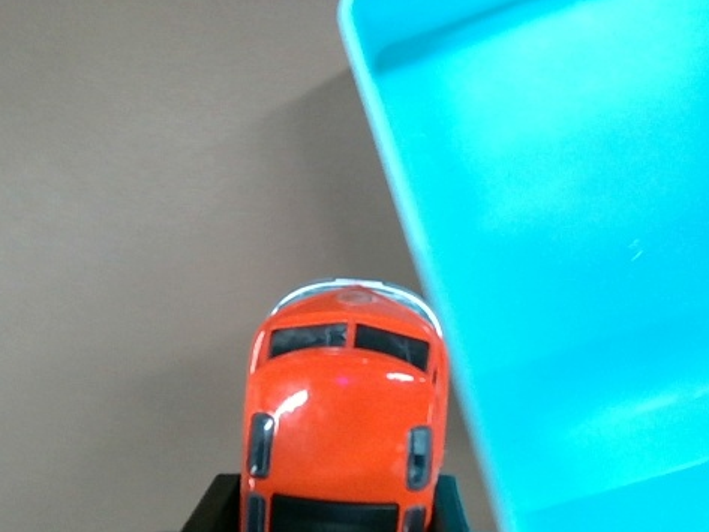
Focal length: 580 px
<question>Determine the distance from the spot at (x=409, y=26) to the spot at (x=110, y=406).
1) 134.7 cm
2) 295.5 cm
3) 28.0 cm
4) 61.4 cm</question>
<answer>3) 28.0 cm</answer>
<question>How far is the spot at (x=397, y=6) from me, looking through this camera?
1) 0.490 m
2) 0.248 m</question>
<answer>2) 0.248 m</answer>
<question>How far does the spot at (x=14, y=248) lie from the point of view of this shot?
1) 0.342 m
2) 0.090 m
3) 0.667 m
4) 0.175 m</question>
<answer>1) 0.342 m</answer>
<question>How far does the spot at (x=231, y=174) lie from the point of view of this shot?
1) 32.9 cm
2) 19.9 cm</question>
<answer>1) 32.9 cm</answer>
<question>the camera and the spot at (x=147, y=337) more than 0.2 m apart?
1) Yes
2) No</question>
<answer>1) Yes</answer>
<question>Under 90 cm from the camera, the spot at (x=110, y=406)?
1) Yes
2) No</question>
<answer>1) Yes</answer>
